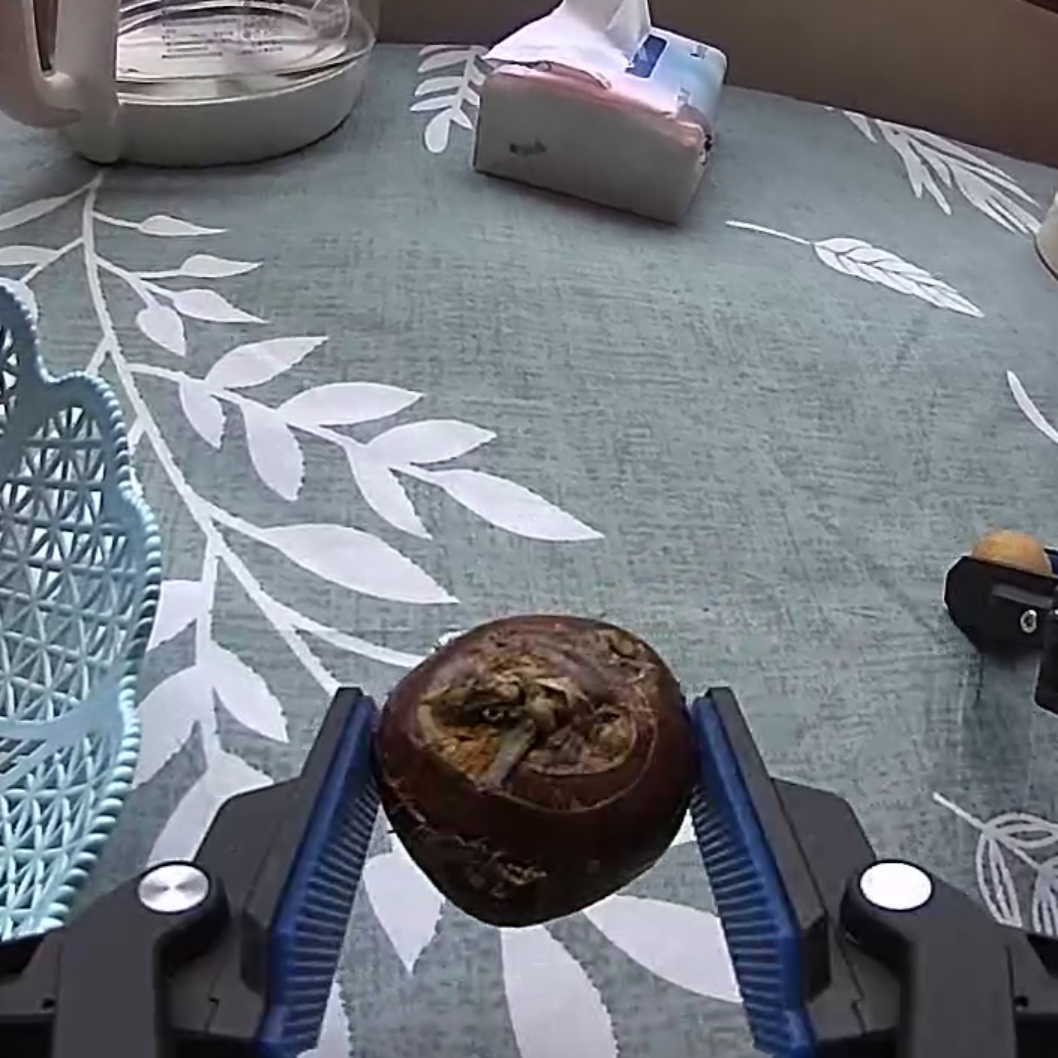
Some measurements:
<question>If a horizontal line sweeps down the photo from its top edge, which would it touch first, the dark brown wrinkled fruit @ <532, 750> or the tissue pack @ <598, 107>?</question>
<answer>The tissue pack</answer>
<question>If a label said the tissue pack is longer than the dark brown wrinkled fruit @ <532, 750>, would the label be inaccurate?</question>
<answer>No</answer>
<question>Trimming the image upward from its lower edge, which of the tissue pack or the dark brown wrinkled fruit @ <532, 750> is the last to be trimmed off?</question>
<answer>The tissue pack</answer>
<question>If a gripper carried one of them right in front of its camera, which would leave more of the scene visible, the tissue pack or the dark brown wrinkled fruit @ <532, 750>?</question>
<answer>The dark brown wrinkled fruit</answer>
<question>Under the convention that brightness falls off with distance from the lens in a depth image, which object shows up more brightly, the tissue pack or the dark brown wrinkled fruit @ <532, 750>?</question>
<answer>The dark brown wrinkled fruit</answer>
<question>To stretch a string straight from the camera to one object, which needs the shorter string, the dark brown wrinkled fruit @ <532, 750> or the tissue pack?</question>
<answer>The dark brown wrinkled fruit</answer>
